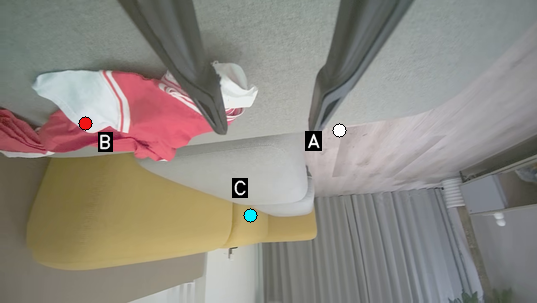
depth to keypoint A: 127.0cm
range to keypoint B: 32.1cm
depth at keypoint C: 199.5cm
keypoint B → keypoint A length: 120.1cm
